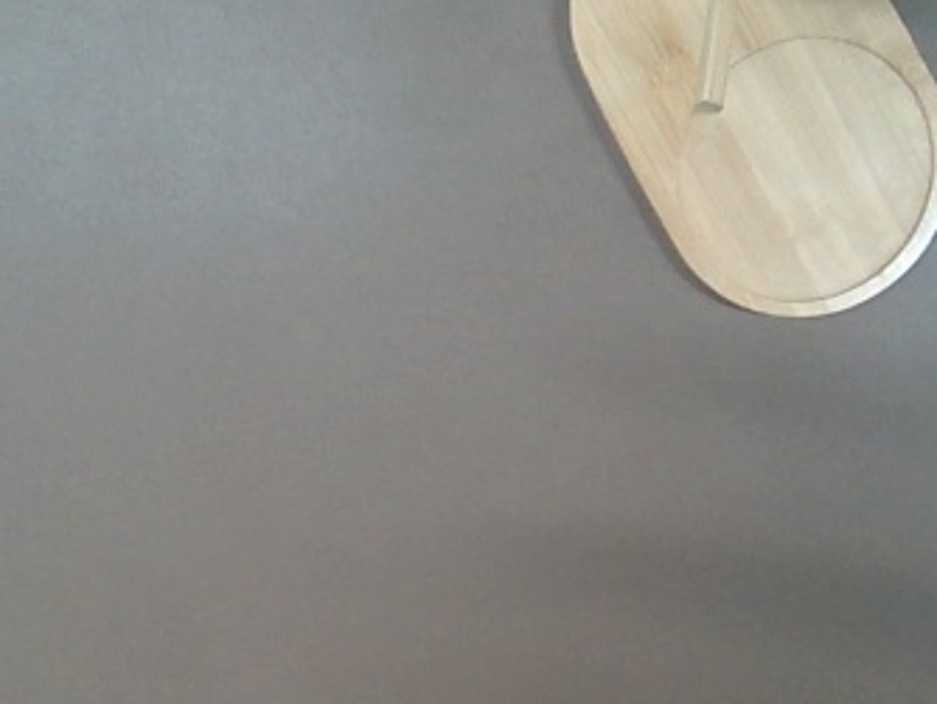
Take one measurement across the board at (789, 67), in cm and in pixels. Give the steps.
Physical size ≈ 13.7 cm
Opposite edges: (627, 159), (893, 9)
Apparent size = sqrt((893 - 627)^2 + (159 - 9)^2) = 305 px
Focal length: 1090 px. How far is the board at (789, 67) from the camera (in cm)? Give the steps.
Distance from the camera = focal length * physical size / apparent size = 1090 * 13.7 / 305 = 49.0 cm
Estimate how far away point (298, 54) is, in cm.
51.7
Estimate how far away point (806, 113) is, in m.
0.507
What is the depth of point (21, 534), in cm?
57.9
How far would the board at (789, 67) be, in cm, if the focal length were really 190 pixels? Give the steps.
Distance from the camera = focal length * physical size / apparent size = 190 * 13.7 / 305 = 8.5 cm
